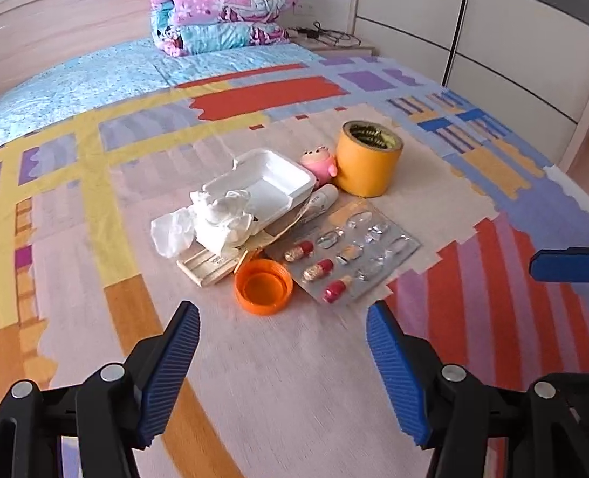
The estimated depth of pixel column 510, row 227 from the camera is twenty-five centimetres.
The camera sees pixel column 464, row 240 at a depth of twenty-three centimetres.
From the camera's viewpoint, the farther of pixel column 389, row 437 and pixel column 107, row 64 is pixel column 107, row 64.
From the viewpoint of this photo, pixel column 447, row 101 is forty-one centimetres away.
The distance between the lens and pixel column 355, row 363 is sixteen centimetres.
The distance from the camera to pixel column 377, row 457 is thirteen centimetres.
